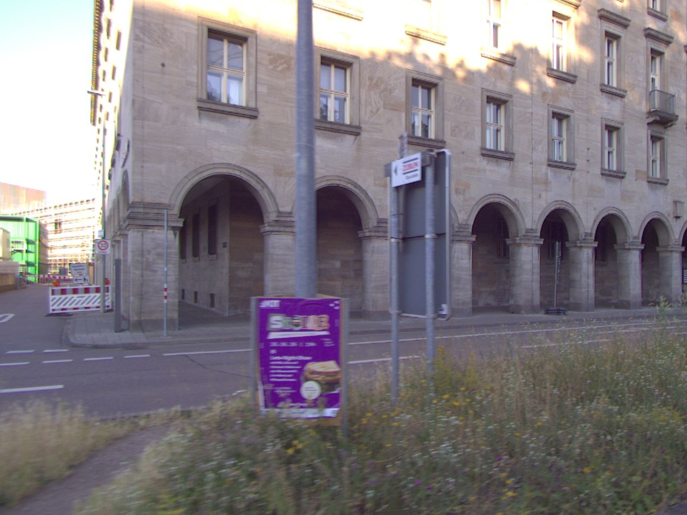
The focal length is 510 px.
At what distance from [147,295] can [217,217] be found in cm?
632

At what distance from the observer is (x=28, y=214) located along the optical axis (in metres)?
70.8

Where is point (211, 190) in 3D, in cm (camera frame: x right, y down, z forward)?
(-536, -262, 2121)

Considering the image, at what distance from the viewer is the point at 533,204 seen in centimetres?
2124

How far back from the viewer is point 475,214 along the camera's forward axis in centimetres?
2428

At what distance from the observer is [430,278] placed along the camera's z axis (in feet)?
15.4

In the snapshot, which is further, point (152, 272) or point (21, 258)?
point (21, 258)

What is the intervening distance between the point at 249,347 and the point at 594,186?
19.0m

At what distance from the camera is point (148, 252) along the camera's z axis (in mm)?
14490

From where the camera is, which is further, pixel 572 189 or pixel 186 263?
pixel 186 263

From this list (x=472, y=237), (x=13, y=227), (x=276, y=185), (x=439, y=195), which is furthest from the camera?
(x=13, y=227)

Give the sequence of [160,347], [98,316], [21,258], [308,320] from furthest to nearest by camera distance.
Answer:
1. [21,258]
2. [98,316]
3. [160,347]
4. [308,320]

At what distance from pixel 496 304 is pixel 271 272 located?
10.9 m

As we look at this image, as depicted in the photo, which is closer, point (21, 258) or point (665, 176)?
point (665, 176)

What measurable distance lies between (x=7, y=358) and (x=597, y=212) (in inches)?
897

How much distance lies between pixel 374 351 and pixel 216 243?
466 inches

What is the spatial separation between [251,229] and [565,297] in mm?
14645

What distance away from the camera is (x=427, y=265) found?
465cm

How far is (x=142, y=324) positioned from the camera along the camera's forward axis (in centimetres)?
1432

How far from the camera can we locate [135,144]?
47.2 feet

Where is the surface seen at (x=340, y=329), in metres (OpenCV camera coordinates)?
(-0.02, 0.50, 3.65)

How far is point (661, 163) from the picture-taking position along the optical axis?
25417 mm

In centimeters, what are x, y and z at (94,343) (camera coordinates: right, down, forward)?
(-559, 188, 1191)
